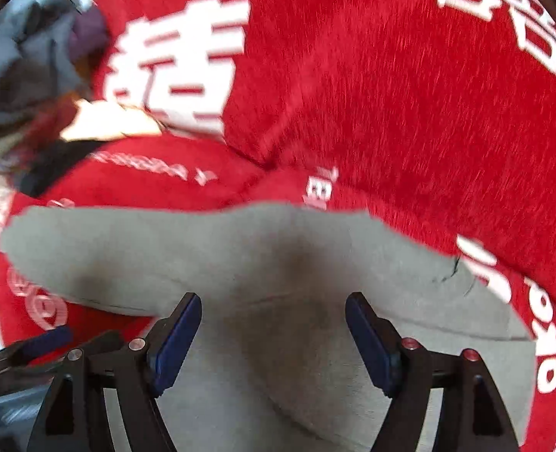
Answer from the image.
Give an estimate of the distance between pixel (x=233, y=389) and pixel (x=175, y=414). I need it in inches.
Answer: 2.1
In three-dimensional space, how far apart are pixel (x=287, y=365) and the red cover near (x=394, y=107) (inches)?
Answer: 10.3
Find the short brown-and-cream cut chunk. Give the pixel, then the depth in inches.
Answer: No short brown-and-cream cut chunk in this image.
